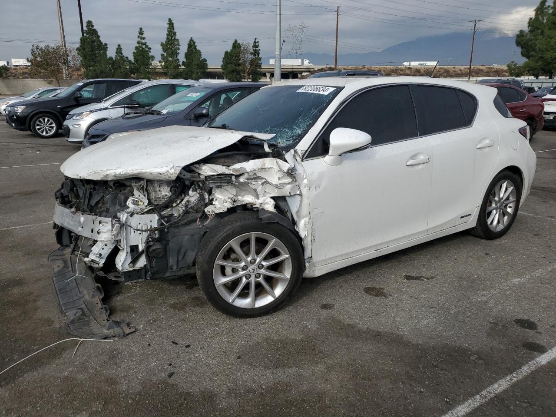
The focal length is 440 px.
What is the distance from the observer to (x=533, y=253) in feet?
15.0

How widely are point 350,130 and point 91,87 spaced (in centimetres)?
1266

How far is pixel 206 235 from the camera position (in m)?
3.09

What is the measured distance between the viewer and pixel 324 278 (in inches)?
157

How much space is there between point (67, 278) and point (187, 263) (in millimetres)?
1054

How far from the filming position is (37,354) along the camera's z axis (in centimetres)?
285

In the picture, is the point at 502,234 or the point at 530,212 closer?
the point at 502,234

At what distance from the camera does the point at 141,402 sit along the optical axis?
2.44 metres

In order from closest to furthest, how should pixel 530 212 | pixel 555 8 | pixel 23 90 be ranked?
1. pixel 530 212
2. pixel 23 90
3. pixel 555 8

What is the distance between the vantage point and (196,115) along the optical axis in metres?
7.16

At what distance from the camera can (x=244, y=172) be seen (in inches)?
123

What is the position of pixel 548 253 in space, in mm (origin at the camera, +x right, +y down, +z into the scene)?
(2777, 461, 4551)

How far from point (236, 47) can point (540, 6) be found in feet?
128

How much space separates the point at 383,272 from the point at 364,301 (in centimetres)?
63

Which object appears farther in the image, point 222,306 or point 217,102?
point 217,102

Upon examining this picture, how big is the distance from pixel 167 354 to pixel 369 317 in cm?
147

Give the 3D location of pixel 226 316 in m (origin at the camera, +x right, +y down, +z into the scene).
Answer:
(-0.39, 0.81, 3.34)

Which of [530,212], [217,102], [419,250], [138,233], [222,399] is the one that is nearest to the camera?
[222,399]

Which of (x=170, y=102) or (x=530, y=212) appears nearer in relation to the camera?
(x=530, y=212)

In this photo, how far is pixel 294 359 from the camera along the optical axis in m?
2.82

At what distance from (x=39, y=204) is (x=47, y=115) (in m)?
9.20

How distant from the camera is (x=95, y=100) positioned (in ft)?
45.0

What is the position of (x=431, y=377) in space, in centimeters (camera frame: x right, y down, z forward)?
(91, 101, 265)
